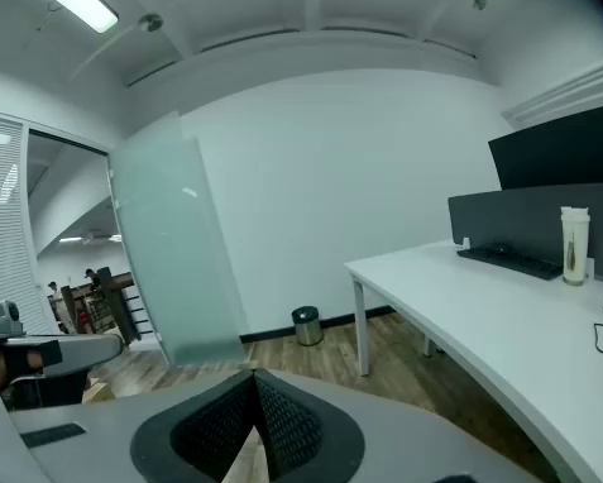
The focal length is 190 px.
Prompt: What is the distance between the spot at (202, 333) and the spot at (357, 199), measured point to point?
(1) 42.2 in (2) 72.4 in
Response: 2

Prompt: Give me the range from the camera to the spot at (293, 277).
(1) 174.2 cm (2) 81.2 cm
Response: 1

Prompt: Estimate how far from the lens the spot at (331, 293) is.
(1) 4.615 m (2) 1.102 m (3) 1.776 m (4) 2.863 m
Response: 3

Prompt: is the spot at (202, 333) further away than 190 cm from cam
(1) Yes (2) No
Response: 2

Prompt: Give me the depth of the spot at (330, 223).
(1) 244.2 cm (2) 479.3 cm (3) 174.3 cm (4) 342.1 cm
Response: 3

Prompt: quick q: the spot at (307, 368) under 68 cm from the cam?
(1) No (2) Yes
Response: 1

